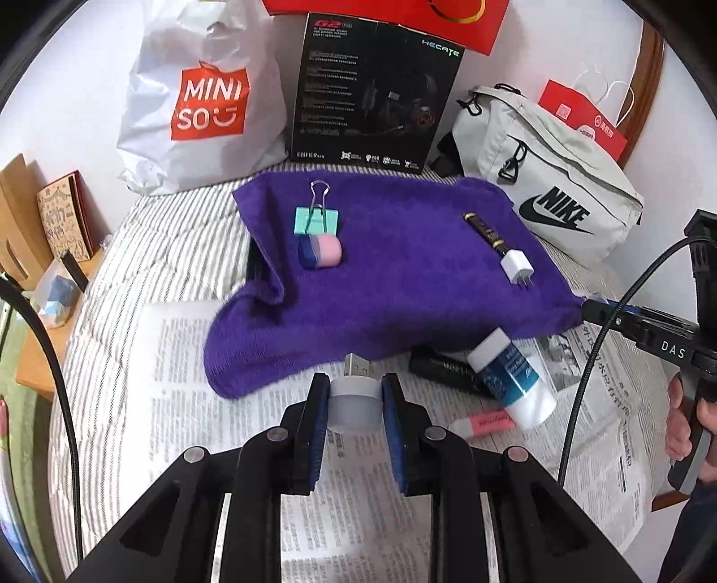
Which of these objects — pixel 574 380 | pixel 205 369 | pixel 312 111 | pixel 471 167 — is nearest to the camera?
pixel 205 369

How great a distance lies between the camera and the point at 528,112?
25.5cm

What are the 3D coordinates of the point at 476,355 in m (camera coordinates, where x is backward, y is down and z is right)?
(-0.180, 0.031, 0.086)

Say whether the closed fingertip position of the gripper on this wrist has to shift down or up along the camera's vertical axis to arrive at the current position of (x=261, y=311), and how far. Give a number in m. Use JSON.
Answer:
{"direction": "up", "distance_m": 0.035}

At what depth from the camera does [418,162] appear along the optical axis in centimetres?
38.4

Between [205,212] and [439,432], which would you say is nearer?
[439,432]

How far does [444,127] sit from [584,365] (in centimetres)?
45.2

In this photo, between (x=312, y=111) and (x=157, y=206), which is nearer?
(x=157, y=206)

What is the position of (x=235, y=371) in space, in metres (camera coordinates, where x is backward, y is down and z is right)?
(-0.159, 0.037, -0.075)

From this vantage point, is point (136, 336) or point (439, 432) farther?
point (136, 336)

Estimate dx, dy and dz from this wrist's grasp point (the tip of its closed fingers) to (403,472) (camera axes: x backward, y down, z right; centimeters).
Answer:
(6.6, 0.9, 1.3)

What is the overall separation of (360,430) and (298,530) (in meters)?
0.088

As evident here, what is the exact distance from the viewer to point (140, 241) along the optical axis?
233 mm

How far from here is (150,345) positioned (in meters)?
0.170

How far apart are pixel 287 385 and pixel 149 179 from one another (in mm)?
322

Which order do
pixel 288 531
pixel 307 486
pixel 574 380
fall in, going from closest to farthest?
pixel 307 486, pixel 288 531, pixel 574 380

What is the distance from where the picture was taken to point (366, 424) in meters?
0.104

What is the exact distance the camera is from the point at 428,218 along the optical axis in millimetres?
318

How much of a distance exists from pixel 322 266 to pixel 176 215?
20.0 cm

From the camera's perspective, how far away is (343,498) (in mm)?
141

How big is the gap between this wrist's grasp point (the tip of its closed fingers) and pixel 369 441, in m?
0.064

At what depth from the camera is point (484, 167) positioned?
0.340m

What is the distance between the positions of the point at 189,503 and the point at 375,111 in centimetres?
42.0

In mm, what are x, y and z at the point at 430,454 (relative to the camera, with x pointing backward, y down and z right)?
(-69, 41, 22)

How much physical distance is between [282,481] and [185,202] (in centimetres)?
34.4

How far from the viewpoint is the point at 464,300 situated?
0.247 m

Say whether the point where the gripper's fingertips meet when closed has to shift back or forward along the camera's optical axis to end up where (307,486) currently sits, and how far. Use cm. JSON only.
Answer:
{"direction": "back", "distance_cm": 7.0}
